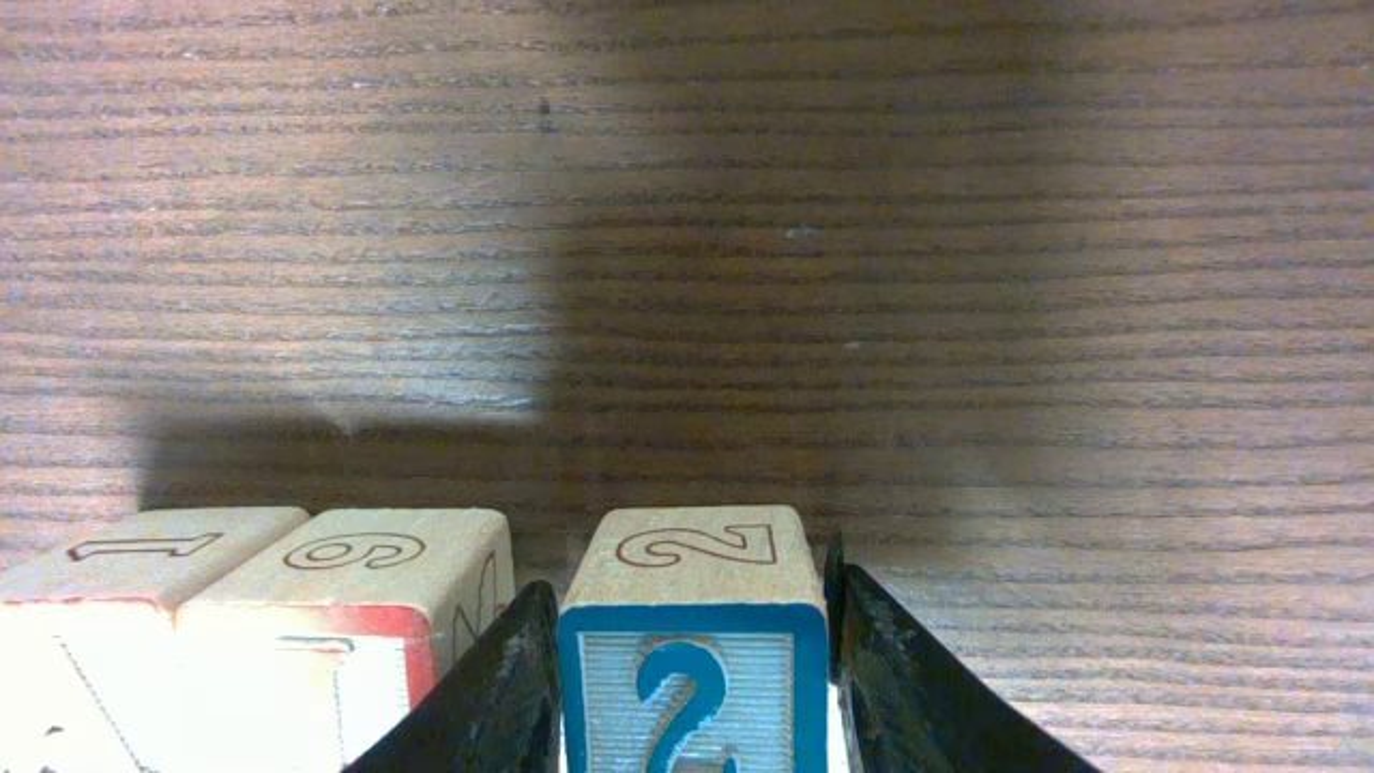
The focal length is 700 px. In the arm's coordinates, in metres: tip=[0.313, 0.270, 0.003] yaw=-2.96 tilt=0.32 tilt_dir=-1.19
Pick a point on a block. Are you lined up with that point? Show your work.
Block: at (694, 653)
Spot straight below the gripper: (678, 638)
Error right in the picture: about 0.002 m
Error up in the picture: about 0.008 m (as if seen from straight overhead; perspective puts the point's pixel below the landing spot)
Picture right, in the arm's axes = (cos(yaw), sin(yaw)) = (cos(-2.96), sin(-2.96)) = (-0.984, -0.181)
Picture up, in the arm's axes = (-sin(yaw), cos(yaw)) = (0.181, -0.984)
Move = error right * picture right + error up * picture up = 0.002 * (-0.984, -0.181) + 0.008 * (0.181, -0.984) = (-0.001, -0.008) m
Goal = tip + move = (0.313, 0.270) + (-0.001, -0.008) = (0.312, 0.262) m
Distance to move = sqrt((-0.001)^2 + (-0.008)^2) = 0.008 m
Lined up (within 0.02 m)? 0.008 < 0.02, so yes
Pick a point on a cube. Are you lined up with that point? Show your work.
Cube: at (331, 630)
Spot straight below the gripper: (678, 638)
Error right in the picture: about -0.038 m
Error up in the picture: about 0.009 m
Picture right, in the arm's axes = (cos(yaw), sin(yaw)) = (cos(-2.96), sin(-2.96)) = (-0.984, -0.181)
Picture up, in the arm's axes = (-sin(yaw), cos(yaw)) = (0.181, -0.984)
Move = error right * picture right + error up * picture up = -0.038 * (-0.984, -0.181) + 0.009 * (0.181, -0.984) = (0.039, -0.002) m
Goal = tip + move = (0.313, 0.270) + (0.039, -0.002) = (0.352, 0.268) m
Distance to move = sqrt(0.039^2 + (-0.002)^2) = 0.039 m
Lined up (within 0.02 m)? 0.039 >= 0.02, so no
